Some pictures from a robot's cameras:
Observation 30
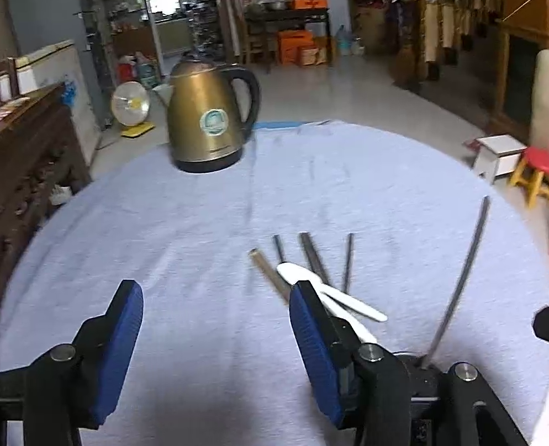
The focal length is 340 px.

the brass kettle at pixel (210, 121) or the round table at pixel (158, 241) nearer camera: the round table
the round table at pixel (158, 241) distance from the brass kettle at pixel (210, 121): 0.8 feet
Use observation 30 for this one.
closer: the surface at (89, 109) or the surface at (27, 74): the surface at (27, 74)
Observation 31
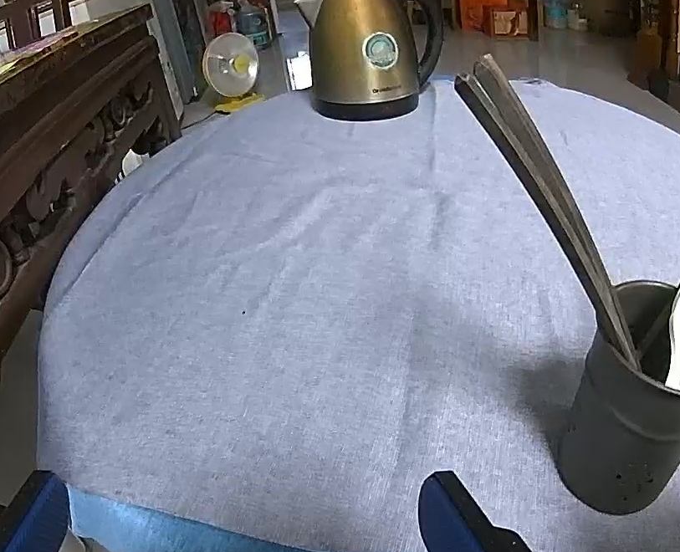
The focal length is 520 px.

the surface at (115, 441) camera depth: 1.0 feet
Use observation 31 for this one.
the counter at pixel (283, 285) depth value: 1.4 feet
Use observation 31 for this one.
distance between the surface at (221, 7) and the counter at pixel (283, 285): 12.9 feet
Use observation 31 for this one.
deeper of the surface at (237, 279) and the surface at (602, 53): the surface at (602, 53)
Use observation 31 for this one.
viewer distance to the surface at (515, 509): 0.8 feet
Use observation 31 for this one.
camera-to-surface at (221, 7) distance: 11.8 feet
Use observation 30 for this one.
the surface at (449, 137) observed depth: 6.9 feet
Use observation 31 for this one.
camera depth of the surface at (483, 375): 1.1 feet
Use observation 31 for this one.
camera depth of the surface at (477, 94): 0.5 feet
